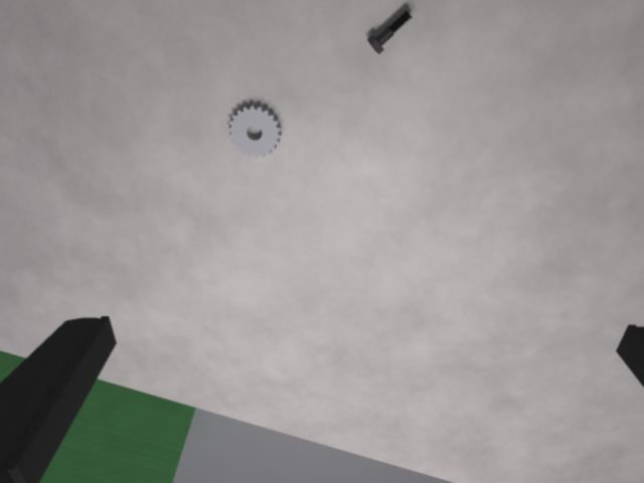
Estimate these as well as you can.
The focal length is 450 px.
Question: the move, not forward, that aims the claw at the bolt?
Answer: right by 3.8 centimetres, then up by 2.8 centimetres

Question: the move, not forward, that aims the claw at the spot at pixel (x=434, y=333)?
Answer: right by 11.3 centimetres, then down by 27.6 centimetres

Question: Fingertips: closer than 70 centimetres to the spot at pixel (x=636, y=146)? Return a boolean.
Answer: true

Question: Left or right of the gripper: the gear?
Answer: left

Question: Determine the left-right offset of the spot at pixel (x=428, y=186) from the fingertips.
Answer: right by 8.4 centimetres

